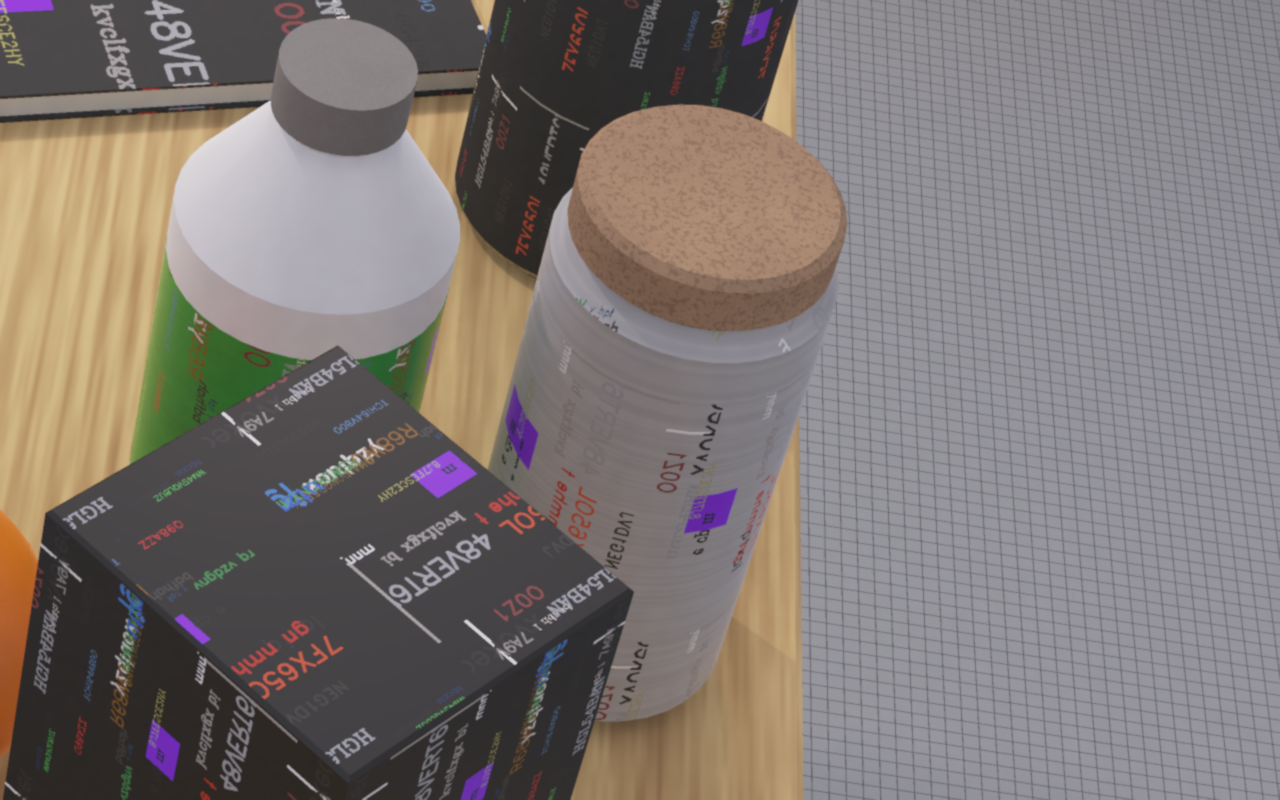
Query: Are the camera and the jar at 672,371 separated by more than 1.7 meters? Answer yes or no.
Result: no
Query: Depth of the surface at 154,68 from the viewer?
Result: approx. 1.03 meters
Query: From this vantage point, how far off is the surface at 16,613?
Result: approx. 0.82 meters
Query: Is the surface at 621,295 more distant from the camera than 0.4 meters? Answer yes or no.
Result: yes
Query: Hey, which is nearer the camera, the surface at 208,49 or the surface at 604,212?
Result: the surface at 604,212
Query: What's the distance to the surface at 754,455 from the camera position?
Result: approx. 0.85 meters
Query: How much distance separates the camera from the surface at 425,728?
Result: approx. 0.64 meters
